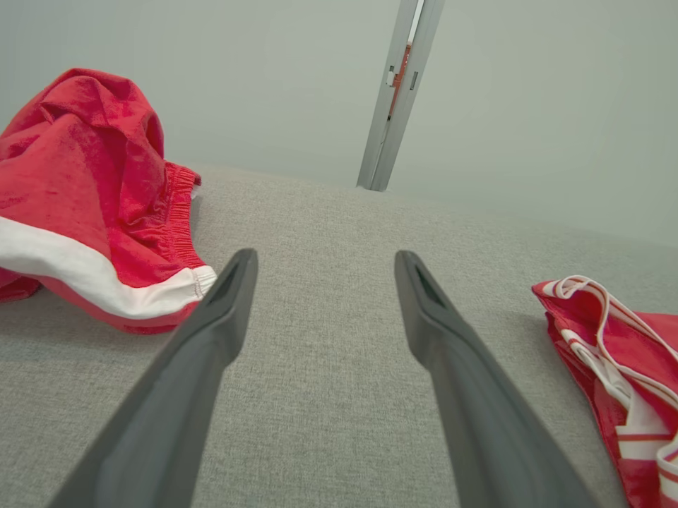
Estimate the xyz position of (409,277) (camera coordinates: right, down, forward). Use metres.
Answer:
(0.018, 0.006, 0.093)

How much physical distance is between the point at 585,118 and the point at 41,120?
36.86 inches

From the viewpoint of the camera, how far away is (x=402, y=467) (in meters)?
0.18

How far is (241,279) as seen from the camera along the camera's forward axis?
0.09m

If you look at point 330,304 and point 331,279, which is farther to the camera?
point 331,279

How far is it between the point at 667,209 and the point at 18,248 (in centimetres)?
125.9

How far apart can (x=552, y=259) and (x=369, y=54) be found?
50.3cm

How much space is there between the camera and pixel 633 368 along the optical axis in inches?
8.92

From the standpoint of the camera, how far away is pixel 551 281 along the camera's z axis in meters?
0.27

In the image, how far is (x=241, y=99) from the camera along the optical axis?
679 mm

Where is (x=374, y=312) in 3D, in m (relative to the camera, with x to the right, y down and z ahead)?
(0.026, 0.044, 0.263)

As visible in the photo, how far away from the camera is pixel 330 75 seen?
67.0 centimetres

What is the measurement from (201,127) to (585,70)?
31.30 inches

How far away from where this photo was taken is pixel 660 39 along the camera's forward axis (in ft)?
2.22

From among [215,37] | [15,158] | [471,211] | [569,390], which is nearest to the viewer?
[15,158]

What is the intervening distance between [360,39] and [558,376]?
0.64 metres

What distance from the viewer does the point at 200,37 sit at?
0.61 metres

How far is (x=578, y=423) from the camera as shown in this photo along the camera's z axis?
0.739ft

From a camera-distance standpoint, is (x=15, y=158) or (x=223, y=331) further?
(x=15, y=158)

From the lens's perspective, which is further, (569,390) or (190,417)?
(569,390)

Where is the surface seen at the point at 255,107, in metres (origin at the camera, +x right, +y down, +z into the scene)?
(-0.172, -0.302, 0.690)

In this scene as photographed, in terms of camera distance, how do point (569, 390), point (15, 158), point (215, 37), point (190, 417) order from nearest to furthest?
point (190, 417) → point (15, 158) → point (569, 390) → point (215, 37)

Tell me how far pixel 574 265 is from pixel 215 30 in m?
0.68
